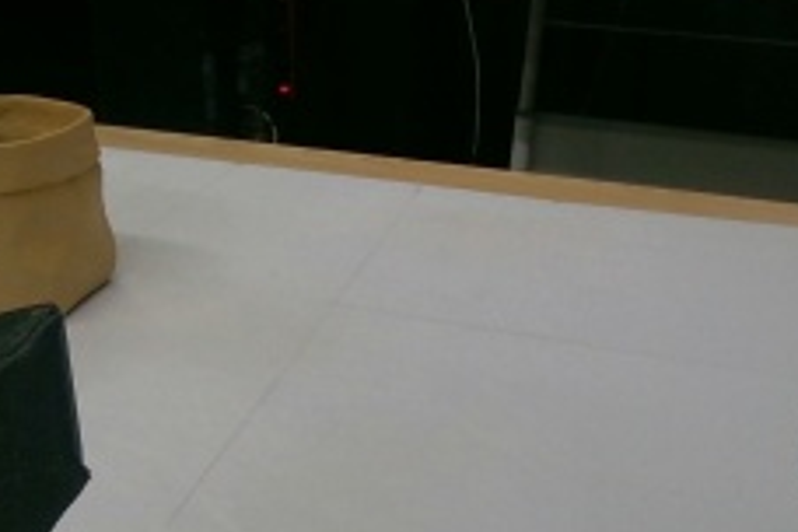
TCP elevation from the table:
10 centimeters
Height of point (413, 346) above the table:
0 centimeters
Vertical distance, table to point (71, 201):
5 centimeters
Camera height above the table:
16 centimeters
